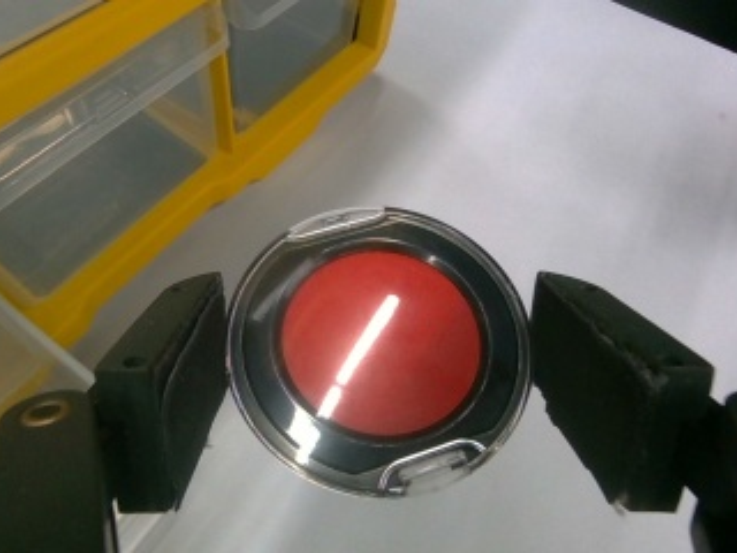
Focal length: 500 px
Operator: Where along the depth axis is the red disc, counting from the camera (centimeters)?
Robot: 8.8
